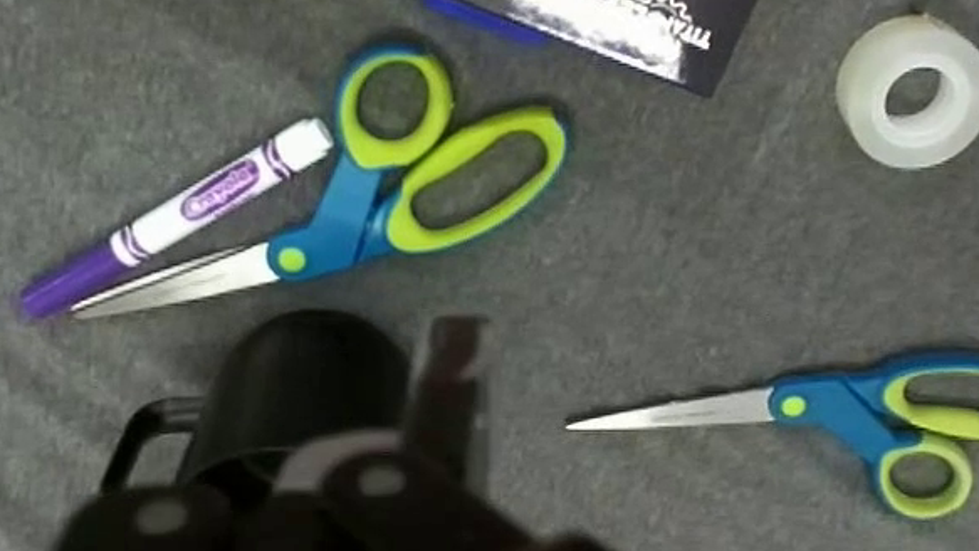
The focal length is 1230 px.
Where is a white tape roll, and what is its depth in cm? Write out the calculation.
Pixel: (910, 46)
Edges: (860, 146), (967, 39)
Size in pixels = √((967 - 860)² + (146 - 39)²) = 151 px
True size ≈ 5.5 cm
Depth = focal length · true size / size in pixels = 1230 · 5.5 / 151 = 44.8 cm
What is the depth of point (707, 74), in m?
0.408
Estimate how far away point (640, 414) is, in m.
0.537
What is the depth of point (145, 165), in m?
0.477
